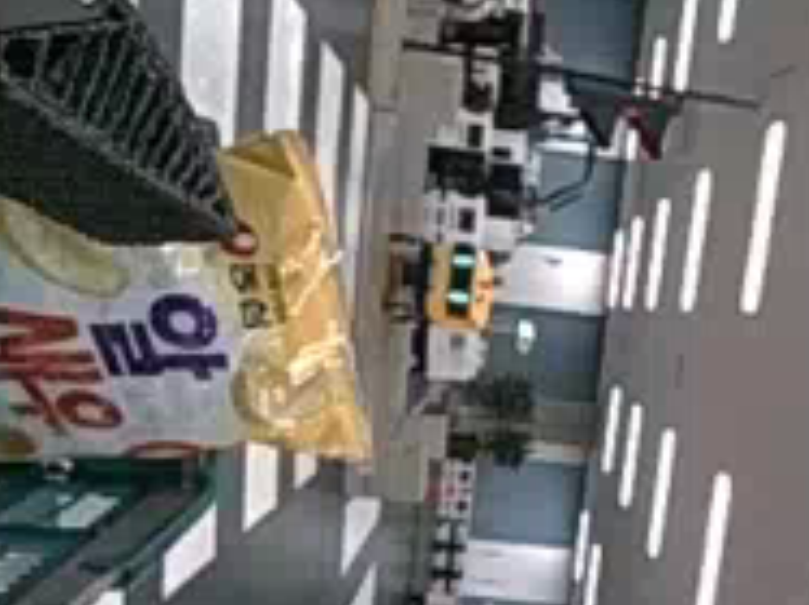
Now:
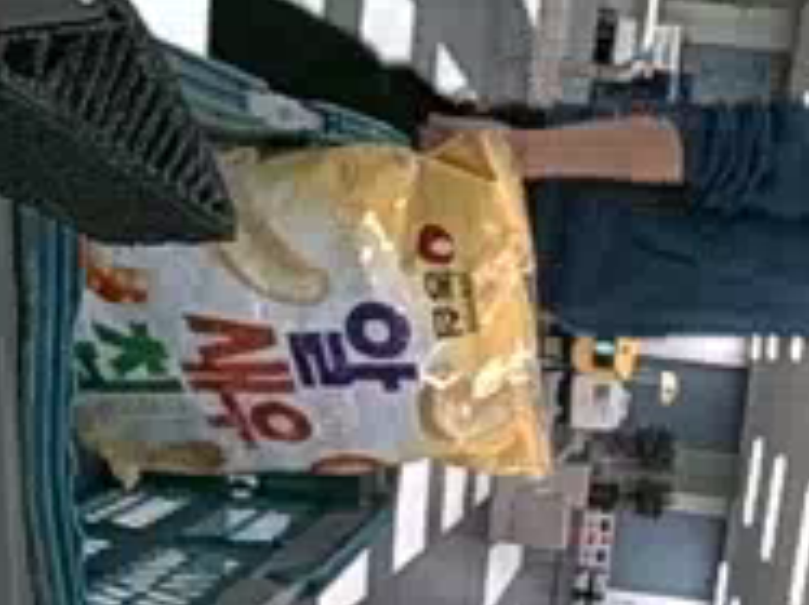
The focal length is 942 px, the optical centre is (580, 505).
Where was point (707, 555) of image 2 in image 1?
[567, 503]
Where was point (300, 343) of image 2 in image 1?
[104, 334]
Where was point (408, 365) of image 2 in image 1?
[218, 355]
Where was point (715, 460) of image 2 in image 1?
[573, 408]
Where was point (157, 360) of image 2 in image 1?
out of view
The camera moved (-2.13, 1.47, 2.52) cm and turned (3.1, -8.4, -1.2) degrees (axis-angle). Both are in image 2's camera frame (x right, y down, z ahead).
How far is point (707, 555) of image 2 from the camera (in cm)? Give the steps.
In image 1: (567, 503)
Lens distortion: small
Corrected for the turn = (567, 503) rotated by (-3.1, 8.4, 1.2) degrees = (705, 555)
Disparity in x = 705 − 707 = -2 px, too small to triangulate
Estimated depth ≈ 1303.7 cm
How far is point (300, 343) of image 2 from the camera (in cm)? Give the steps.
In image 1: (104, 334)
Lens distortion: small
Corrected for the turn = (104, 334) rotated by (-3.1, 8.4, 1.2) degrees = (272, 387)
Disparity in y = 387 − 343 = 44 px
Pixels from centre = 387 − 505 = -118 px
Depth = (focal length × move down − pixels from centre × move ahead) / disparity = (942 × 1.47 − (-118) × 2.52) / 44 = (1384.74 − (-297.36)) / 44 = 1682.1 / 44 = 38.2 cm
